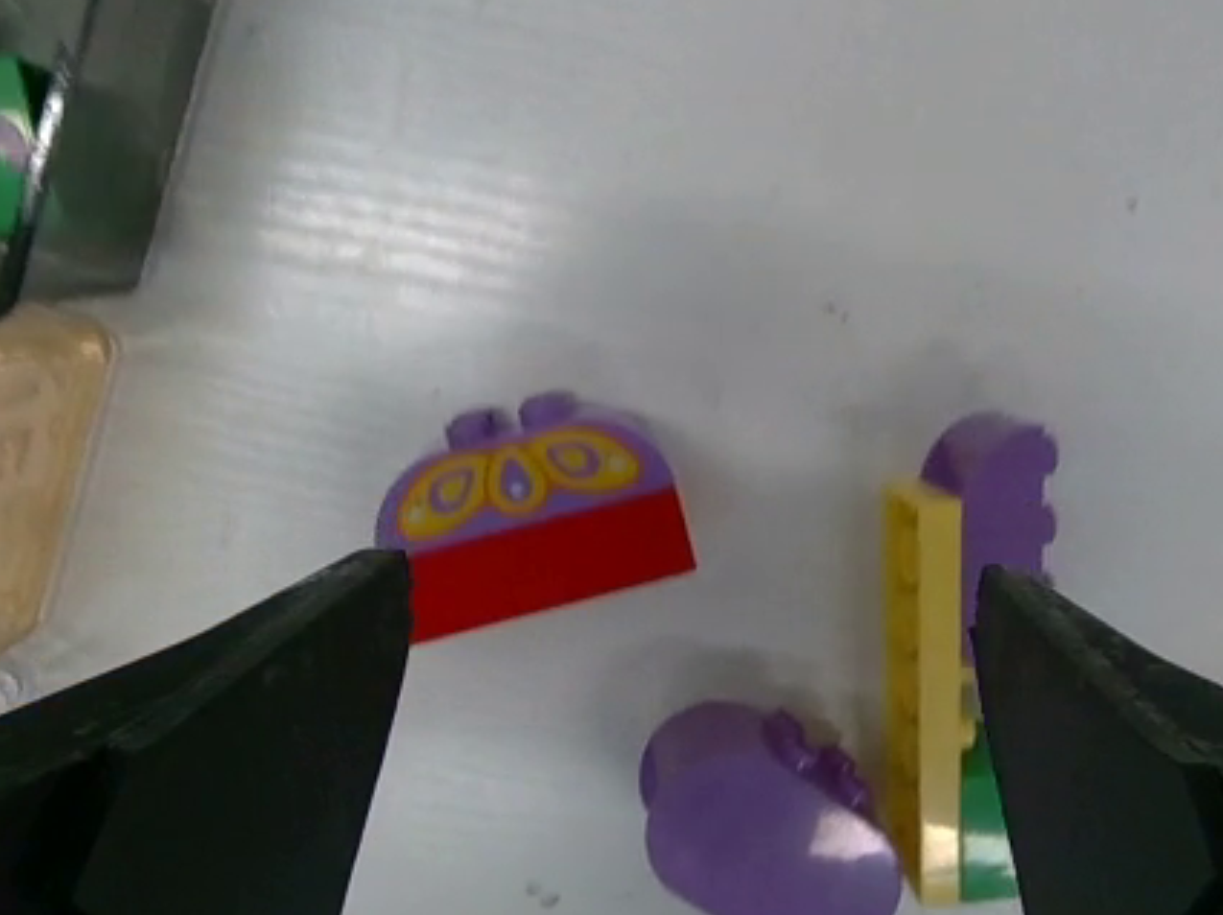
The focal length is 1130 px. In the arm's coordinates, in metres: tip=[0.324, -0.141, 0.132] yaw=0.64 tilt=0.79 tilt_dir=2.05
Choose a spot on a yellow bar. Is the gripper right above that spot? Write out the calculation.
Yellow bar: at (928, 680)
Going straight down, the gripper lands at: (635, 493)
Gap right in the image ≈ 0.065 m
Gap up in the image ≈ -0.043 m
Image right, in the arm's axes = (cos(yaw), sin(yaw)) = (cos(0.64), sin(0.64)) = (0.802, 0.597)
Image up, in the arm's axes = (-sin(yaw), cos(yaw)) = (-0.597, 0.802)
Move = gap right * image right + gap up * image up = 0.065 * (0.802, 0.597) + (-0.043) * (-0.597, 0.802) = (0.078, 0.004) m
Target = tip + move = (0.324, -0.141) + (0.078, 0.004) = (0.402, -0.137) m
Length of the move = sqrt(0.078^2 + 0.004^2) = 0.078 m
Lined up (within 0.02 m)? 0.078 >= 0.02, so no
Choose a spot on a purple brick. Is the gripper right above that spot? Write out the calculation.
Purple brick: at (991, 479)
Going straight down, the gripper lands at: (635, 493)
Gap right in the image ≈ 0.078 m
Gap up in the image ≈ 0.002 m
Image right, in the arm's axes = (cos(yaw), sin(yaw)) = (cos(0.64), sin(0.64)) = (0.802, 0.597)
Image up, in the arm's axes = (-sin(yaw), cos(yaw)) = (-0.597, 0.802)
Move = gap right * image right + gap up * image up = 0.078 * (0.802, 0.597) + 0.002 * (-0.597, 0.802) = (0.061, 0.048) m
Target = tip + move = (0.324, -0.141) + (0.061, 0.048) = (0.385, -0.093) m
Length of the move = sqrt(0.061^2 + 0.048^2) = 0.078 m
Lined up (within 0.02 m)? 0.078 >= 0.02, so no
